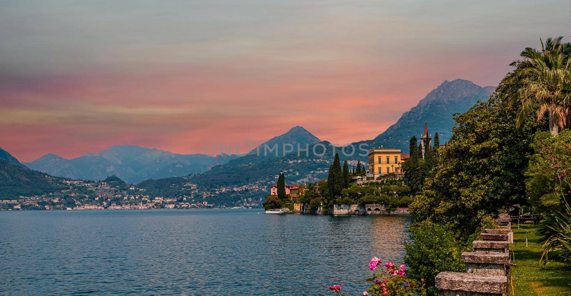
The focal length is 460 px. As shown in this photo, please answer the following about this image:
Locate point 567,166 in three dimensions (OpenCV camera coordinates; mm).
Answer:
(13328, 867, 21500)

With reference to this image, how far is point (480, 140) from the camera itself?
113 ft

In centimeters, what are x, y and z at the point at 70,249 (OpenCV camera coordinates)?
(-3150, 1487, 6675)

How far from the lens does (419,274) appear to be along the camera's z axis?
2164 centimetres

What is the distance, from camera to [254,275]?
132ft

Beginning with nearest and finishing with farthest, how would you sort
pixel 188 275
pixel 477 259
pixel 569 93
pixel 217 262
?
pixel 477 259 < pixel 569 93 < pixel 188 275 < pixel 217 262

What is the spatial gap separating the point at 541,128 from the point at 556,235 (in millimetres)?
13165

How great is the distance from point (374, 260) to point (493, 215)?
946 inches

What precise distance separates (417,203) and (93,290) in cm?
2712

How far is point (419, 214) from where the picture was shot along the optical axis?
39656 millimetres

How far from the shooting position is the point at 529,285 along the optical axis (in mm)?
17641

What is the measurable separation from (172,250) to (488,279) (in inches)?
2306

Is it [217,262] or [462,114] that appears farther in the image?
[217,262]

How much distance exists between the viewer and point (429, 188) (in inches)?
1564

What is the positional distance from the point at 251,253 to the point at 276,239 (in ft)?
62.8

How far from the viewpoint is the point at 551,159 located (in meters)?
20.8

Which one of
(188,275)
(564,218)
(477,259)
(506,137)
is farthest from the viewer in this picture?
(188,275)

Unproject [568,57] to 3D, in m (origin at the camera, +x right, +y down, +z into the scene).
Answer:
(18.75, -5.97, 30.17)

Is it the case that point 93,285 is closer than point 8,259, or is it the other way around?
point 93,285

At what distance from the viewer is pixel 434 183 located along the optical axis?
127 ft

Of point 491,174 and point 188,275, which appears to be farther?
point 188,275

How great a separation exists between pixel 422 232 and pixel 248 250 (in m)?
40.2

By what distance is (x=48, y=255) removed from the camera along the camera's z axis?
5962 centimetres
